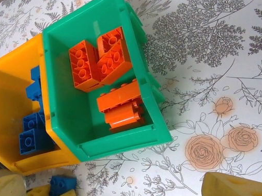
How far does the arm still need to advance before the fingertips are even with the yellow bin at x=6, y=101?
8.9 in more.
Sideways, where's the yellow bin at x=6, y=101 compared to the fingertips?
Approximately 6.5 in to the left.
